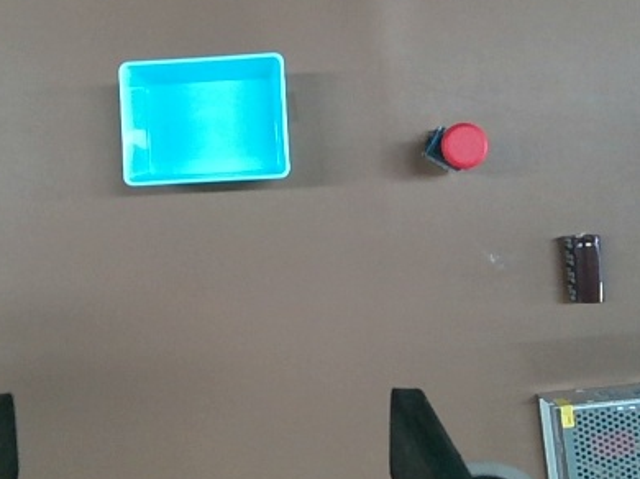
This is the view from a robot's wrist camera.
(1) Grasp planning: width of the red button?
(a) 0.020 metres
(b) 0.139 metres
(c) 0.038 metres
(d) 0.073 metres
Solution: c
